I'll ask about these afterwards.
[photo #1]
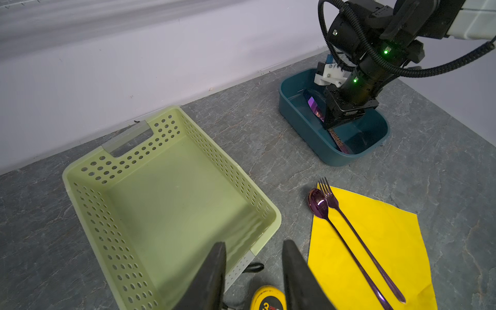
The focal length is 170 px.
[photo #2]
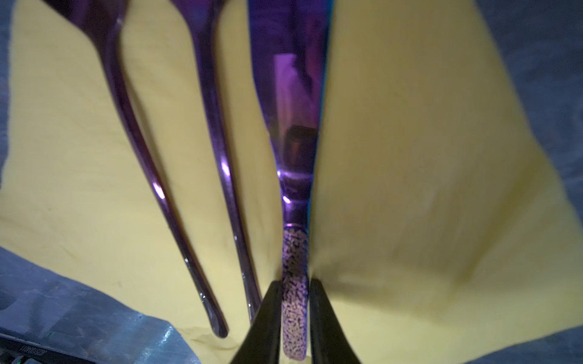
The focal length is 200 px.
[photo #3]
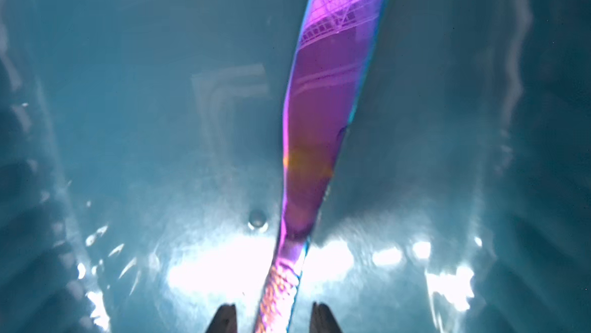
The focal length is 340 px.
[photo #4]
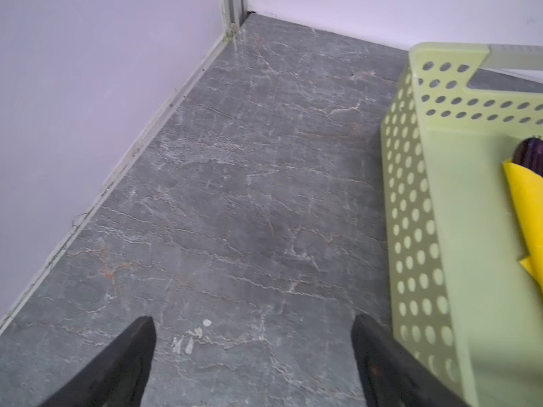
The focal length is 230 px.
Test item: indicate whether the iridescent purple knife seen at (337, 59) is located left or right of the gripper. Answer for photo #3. Right, judging by the image.
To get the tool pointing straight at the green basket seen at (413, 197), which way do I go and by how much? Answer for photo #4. Translate 12.7 centimetres to the right and 1.2 centimetres up.
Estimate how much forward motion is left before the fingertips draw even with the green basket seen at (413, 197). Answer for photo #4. About 9.3 centimetres, forward only.
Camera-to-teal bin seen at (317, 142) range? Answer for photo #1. Close to 37.1 centimetres.
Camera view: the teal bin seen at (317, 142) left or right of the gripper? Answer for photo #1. right
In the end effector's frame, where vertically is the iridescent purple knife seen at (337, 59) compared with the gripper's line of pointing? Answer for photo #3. Nudge it 6.5 centimetres up.
